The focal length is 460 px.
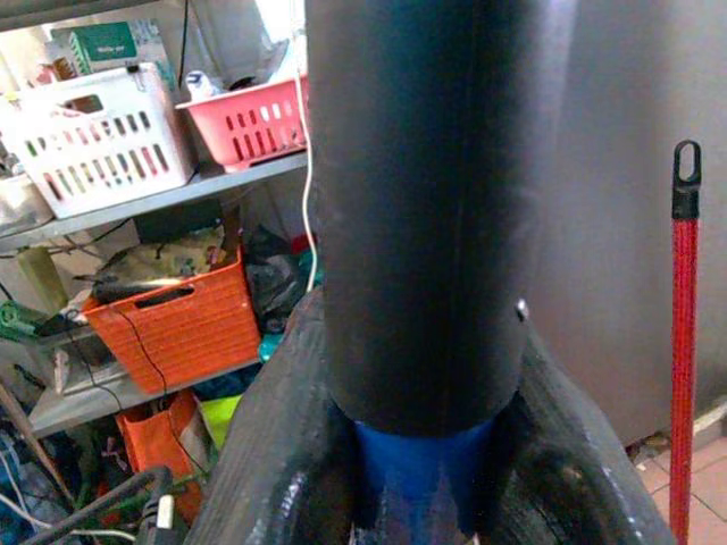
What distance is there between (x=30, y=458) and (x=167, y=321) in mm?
445

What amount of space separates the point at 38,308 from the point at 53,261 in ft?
0.432

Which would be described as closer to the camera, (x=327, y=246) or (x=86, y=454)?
(x=327, y=246)

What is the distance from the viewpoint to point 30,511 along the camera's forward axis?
36.94 inches

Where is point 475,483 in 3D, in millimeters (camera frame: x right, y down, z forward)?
(16, 31, 66)

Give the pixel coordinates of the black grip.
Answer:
[432, 203]

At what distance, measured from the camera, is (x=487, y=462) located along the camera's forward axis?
6.6 cm

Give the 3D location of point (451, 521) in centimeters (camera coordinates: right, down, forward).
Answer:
(1.3, 3.7, 6.6)

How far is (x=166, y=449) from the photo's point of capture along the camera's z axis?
93.6cm

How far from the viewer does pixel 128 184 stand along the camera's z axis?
78.6cm

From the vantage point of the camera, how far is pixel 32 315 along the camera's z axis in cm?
91.7

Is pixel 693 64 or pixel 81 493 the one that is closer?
pixel 693 64

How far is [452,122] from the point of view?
5.3cm

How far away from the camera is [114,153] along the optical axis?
2.486 feet

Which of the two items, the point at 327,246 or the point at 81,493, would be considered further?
the point at 81,493

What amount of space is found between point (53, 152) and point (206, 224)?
359mm

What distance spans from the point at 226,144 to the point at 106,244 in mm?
580

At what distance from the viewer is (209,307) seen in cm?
85.3
